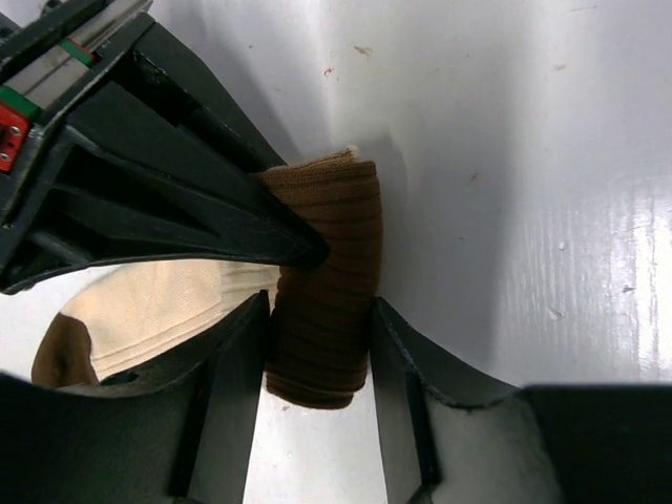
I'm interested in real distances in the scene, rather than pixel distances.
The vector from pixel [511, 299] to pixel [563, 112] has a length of 59 millimeters.
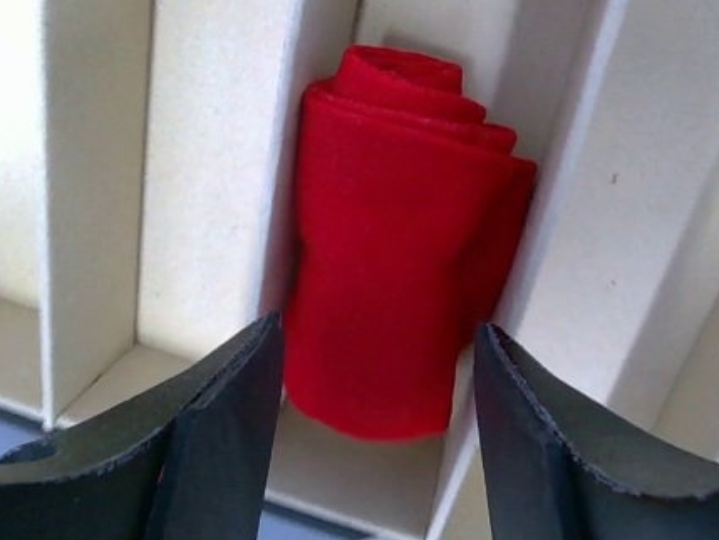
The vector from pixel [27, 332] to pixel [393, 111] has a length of 156 millimeters.
